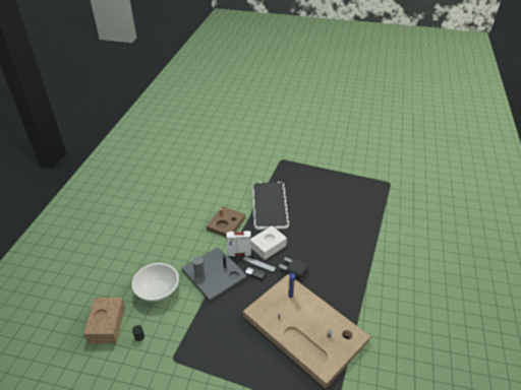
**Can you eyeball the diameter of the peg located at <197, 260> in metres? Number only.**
0.02

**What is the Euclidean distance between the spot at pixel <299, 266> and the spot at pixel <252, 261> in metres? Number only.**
0.10

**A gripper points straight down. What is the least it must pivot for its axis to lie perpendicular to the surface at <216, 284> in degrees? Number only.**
0

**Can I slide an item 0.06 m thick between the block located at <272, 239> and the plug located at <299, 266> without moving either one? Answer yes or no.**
No.

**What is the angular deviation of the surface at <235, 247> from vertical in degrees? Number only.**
0

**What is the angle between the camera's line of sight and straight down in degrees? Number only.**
49

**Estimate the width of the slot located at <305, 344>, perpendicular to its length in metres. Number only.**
0.03

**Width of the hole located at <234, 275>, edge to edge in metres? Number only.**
0.02

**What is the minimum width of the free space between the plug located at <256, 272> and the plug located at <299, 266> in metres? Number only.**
0.03

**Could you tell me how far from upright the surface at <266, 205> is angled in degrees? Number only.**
90

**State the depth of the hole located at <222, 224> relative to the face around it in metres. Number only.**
0.01

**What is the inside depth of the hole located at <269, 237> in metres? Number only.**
0.01

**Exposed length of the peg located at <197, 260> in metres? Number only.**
0.04

